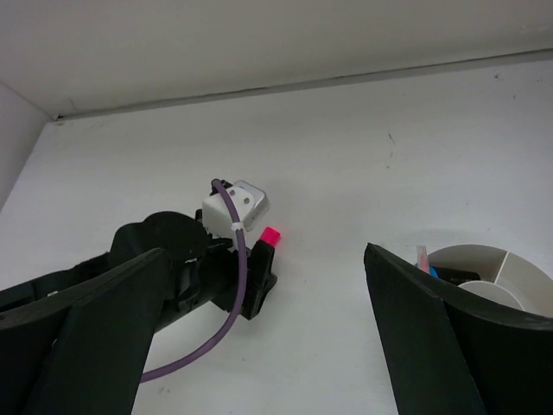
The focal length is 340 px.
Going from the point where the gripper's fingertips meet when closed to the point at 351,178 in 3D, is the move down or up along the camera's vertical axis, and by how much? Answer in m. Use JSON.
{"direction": "up", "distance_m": 0.066}

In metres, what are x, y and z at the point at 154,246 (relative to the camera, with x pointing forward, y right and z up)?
(0.262, -0.095, -0.028)

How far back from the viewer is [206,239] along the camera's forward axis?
29.3 centimetres

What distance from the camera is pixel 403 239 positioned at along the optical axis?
44.7cm

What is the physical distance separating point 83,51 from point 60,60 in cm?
7.5

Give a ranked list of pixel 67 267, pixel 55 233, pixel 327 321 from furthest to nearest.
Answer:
pixel 55 233, pixel 67 267, pixel 327 321

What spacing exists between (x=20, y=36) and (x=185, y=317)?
0.623 m

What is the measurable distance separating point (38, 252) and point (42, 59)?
0.396 meters

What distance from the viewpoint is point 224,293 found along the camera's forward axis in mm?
385

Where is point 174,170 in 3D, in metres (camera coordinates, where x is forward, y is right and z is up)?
(0.634, -0.192, 0.073)

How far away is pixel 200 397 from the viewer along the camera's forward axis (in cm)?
44.4

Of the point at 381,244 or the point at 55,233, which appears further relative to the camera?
the point at 55,233

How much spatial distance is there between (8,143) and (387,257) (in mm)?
986

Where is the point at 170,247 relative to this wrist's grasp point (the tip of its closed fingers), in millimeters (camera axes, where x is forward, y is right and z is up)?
(120, -80, -11)

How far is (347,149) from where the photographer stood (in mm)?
533

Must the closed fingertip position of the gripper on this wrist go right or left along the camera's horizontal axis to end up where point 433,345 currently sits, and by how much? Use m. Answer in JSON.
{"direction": "right", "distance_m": 0.044}

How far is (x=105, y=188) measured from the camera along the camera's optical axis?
67.5cm

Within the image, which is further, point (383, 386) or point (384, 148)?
point (384, 148)

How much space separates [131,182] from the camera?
65.8 cm

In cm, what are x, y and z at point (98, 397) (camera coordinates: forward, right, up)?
(9.1, -4.9, -5.1)

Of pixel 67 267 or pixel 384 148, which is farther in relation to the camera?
pixel 67 267

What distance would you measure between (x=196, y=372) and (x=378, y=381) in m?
0.239

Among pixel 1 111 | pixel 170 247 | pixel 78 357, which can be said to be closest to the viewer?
pixel 78 357

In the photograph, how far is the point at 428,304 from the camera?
3.40 inches

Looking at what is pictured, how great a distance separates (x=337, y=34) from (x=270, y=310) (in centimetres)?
43.4

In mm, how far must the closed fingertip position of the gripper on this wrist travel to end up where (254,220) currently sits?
212

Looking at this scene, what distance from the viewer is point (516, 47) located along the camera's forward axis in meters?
0.511
